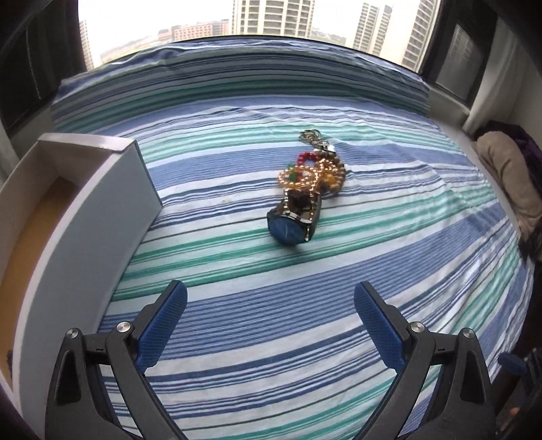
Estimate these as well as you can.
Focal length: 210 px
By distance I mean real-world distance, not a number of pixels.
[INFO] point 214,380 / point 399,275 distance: 9 in
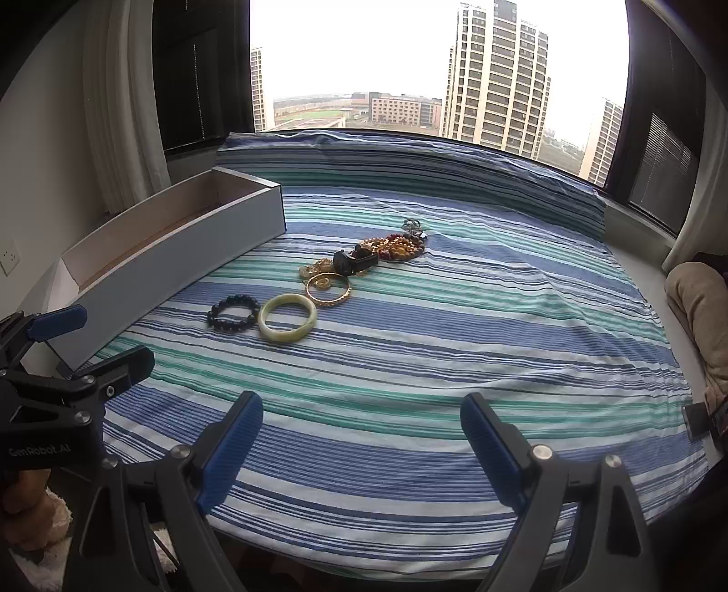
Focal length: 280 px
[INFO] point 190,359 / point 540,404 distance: 17 in
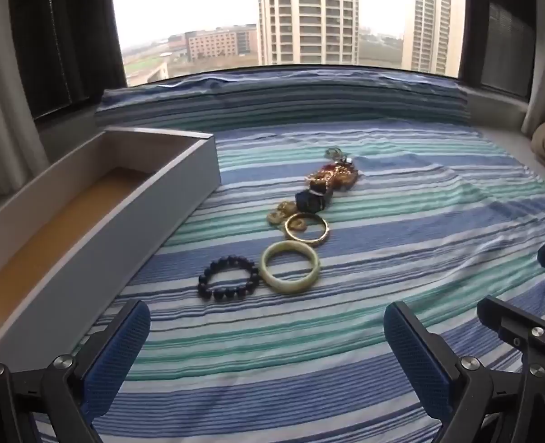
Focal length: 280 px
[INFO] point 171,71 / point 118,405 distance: 35 in
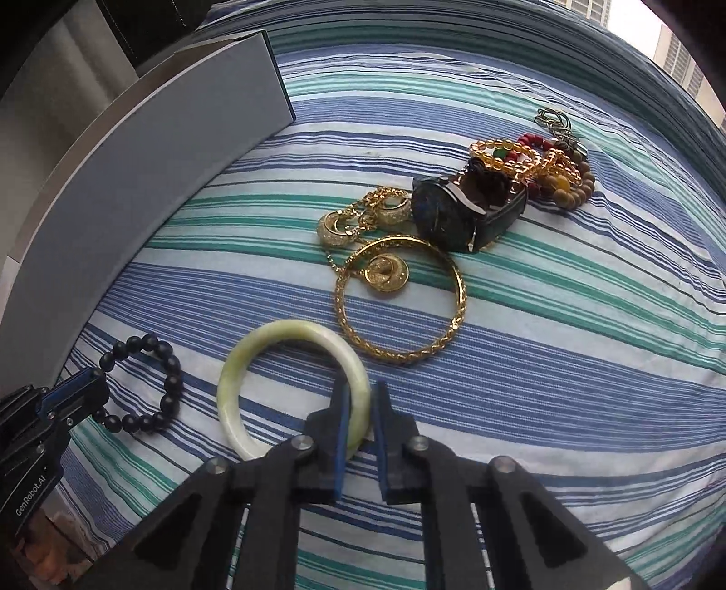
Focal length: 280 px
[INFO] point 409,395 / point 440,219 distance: 3 in
